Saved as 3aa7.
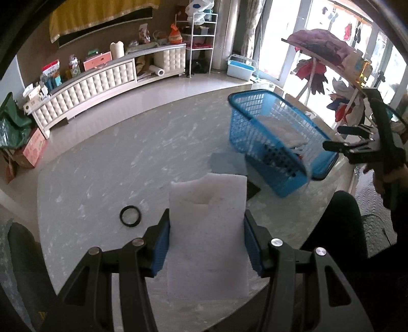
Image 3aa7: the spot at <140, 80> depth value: 126.1cm
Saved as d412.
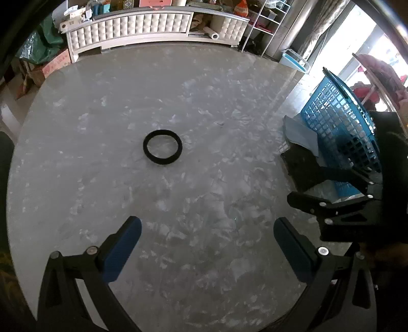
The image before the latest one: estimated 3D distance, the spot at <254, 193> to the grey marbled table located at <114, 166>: 32.7cm
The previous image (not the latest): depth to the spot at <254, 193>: 32.2cm
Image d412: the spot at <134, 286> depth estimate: 11.0cm
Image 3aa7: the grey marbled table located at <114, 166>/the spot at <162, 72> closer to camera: the grey marbled table located at <114, 166>
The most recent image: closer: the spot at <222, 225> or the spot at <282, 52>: the spot at <222, 225>
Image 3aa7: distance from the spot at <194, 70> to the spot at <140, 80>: 65.3cm
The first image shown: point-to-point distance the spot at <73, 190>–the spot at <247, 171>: 43.0cm
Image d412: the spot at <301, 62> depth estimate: 127.1cm
